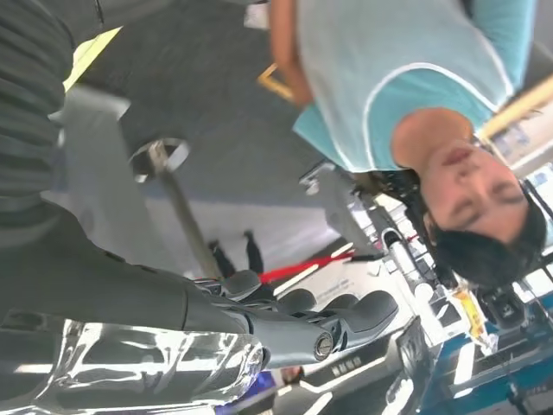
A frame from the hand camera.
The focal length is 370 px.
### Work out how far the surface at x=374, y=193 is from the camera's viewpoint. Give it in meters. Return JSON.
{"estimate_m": 1.965}

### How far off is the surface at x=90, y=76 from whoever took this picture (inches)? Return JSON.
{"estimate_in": 60.9}

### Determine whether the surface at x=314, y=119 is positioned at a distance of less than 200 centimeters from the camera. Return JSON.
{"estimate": true}

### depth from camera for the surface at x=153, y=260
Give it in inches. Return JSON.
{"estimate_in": 54.5}

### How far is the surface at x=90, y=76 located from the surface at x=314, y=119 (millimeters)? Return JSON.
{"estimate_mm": 1177}

